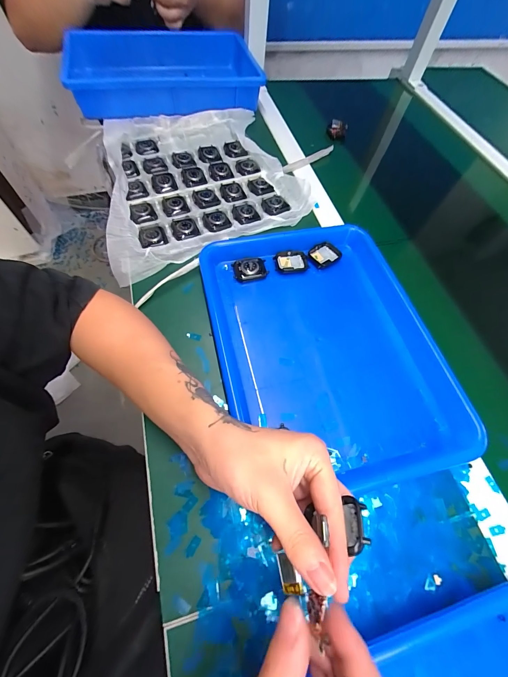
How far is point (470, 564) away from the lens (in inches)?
10.06

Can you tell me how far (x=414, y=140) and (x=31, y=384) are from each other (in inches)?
48.70

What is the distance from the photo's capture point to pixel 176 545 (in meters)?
0.250

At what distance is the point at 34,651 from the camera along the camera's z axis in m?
0.247

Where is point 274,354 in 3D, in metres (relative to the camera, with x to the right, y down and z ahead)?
(0.025, 0.019, 0.338)

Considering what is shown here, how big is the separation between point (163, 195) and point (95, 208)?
48.83 inches

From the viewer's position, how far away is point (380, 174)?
1088mm

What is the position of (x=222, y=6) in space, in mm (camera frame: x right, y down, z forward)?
(-98, -1019, 851)

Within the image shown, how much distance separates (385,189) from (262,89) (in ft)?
2.746

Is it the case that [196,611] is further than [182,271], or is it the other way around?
[182,271]

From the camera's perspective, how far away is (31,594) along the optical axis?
26.9cm

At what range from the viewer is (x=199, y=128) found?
0.536 metres

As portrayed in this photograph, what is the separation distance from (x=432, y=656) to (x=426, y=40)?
106.6 cm

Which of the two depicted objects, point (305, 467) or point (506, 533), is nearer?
point (305, 467)

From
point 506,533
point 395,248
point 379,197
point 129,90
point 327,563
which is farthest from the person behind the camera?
point 379,197

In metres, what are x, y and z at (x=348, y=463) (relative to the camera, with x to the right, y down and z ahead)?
(0.097, 0.128, 0.284)

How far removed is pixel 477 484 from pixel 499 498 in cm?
2.2

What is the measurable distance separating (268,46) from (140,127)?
3.250ft

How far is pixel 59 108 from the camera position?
1074 millimetres

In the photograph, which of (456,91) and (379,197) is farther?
(379,197)

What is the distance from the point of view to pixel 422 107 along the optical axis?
771 millimetres

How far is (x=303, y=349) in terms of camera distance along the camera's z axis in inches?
13.47

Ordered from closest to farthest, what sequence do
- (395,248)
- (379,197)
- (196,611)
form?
(196,611), (395,248), (379,197)
